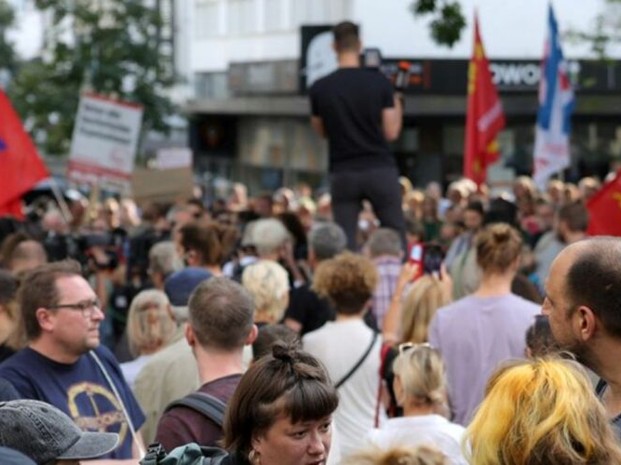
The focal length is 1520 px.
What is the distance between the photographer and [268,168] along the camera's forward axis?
41616mm

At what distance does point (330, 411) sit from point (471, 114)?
11473 mm

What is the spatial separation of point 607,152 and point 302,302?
27.1 meters

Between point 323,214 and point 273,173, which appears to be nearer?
point 323,214

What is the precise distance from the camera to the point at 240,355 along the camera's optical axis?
597 cm

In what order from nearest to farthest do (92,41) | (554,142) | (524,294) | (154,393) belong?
(154,393) < (524,294) < (554,142) < (92,41)

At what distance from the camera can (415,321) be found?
8047 mm

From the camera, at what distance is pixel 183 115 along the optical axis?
31652mm

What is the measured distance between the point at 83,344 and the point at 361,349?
179 cm

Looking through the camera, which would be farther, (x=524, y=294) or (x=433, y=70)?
(x=433, y=70)

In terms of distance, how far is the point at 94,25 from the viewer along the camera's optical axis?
92.7 ft

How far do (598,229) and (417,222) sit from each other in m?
2.43

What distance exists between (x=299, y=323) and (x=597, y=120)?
89.0 ft

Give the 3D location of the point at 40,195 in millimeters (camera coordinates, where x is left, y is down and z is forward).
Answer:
(4588, -625, 25978)

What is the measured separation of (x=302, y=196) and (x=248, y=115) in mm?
17202

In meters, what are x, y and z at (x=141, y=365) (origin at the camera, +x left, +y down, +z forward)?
(0.86, 0.69, 7.83)

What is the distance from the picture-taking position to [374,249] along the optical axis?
407 inches

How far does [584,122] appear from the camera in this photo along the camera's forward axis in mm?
35315

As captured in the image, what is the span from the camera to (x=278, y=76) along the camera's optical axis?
35.7 metres

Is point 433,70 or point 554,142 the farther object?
point 433,70

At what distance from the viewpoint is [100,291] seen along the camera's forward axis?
495 inches

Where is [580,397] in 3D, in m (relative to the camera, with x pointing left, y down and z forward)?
(-0.69, 0.42, 3.87)

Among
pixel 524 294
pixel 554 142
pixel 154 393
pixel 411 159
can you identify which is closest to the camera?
pixel 154 393
